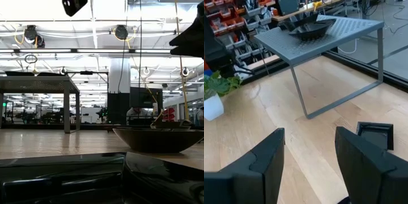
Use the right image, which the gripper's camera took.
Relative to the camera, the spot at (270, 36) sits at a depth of 53.3 centimetres.
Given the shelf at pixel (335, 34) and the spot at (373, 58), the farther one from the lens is the spot at (373, 58).
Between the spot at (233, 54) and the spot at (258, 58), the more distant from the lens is the spot at (258, 58).
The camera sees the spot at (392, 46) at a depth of 268.9 centimetres.
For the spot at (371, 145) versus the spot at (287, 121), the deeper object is the spot at (287, 121).
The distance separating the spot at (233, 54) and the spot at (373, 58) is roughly 223.3 centimetres.
